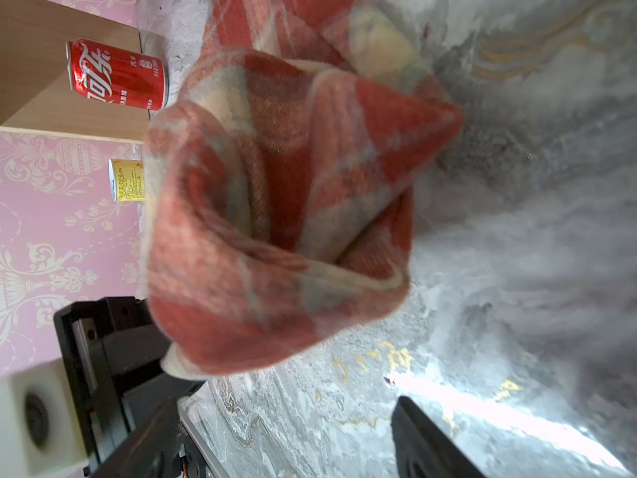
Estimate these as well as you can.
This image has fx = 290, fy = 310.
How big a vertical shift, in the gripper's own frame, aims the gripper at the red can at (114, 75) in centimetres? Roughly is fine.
up: 11
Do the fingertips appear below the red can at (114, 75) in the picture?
yes
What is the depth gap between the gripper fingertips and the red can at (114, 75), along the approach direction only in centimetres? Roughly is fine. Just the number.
36
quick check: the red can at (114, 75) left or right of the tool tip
left
